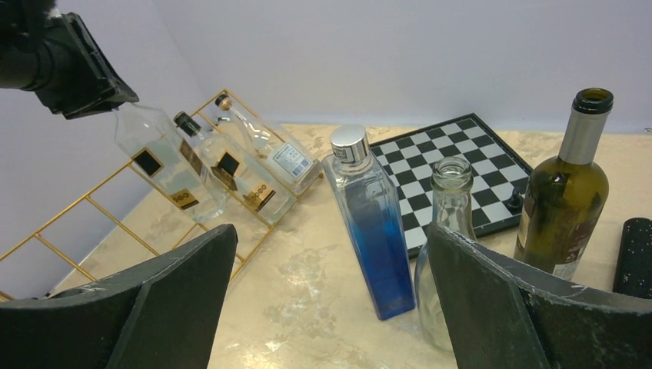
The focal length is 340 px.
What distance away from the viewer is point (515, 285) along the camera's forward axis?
3.03 inches

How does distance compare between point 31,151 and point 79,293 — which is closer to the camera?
point 79,293

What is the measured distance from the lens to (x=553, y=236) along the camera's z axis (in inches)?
14.70

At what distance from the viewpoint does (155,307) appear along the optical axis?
8.5 centimetres

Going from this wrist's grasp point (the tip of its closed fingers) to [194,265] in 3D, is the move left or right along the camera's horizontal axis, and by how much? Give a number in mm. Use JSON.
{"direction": "left", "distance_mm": 42}

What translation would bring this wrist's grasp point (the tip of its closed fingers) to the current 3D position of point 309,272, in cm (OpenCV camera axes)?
(-3.8, 11.9, 43.6)

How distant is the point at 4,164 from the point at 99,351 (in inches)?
33.91

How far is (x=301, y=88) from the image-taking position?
0.90 meters

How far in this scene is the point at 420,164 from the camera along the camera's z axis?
68.0cm

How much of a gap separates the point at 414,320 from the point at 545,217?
0.747 feet

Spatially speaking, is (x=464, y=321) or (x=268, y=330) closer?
(x=464, y=321)

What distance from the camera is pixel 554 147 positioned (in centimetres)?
64.8

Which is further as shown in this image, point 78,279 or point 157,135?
point 78,279

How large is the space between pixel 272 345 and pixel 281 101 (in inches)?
26.34

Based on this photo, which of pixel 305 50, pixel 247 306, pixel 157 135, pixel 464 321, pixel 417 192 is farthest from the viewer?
pixel 305 50

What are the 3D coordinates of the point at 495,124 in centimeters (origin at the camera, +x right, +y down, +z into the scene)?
(36.5, -14.4, 74.3)

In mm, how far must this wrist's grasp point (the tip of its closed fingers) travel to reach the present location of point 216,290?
49

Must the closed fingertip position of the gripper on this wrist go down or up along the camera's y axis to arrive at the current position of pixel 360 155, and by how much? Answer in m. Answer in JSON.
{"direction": "up", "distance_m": 0.056}

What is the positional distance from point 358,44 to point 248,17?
28.8 cm

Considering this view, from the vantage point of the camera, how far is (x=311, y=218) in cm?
67.5

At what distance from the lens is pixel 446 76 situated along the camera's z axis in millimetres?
723

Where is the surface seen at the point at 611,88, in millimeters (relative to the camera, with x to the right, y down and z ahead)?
(523, -188, 618)

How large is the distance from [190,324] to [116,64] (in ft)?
3.13

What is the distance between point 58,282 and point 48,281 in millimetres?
21

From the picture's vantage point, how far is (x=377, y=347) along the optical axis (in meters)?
0.47

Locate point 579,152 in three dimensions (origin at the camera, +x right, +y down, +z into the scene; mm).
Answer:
(237, -35, 317)

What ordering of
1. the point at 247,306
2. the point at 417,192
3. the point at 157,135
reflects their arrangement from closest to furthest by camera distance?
the point at 157,135
the point at 247,306
the point at 417,192
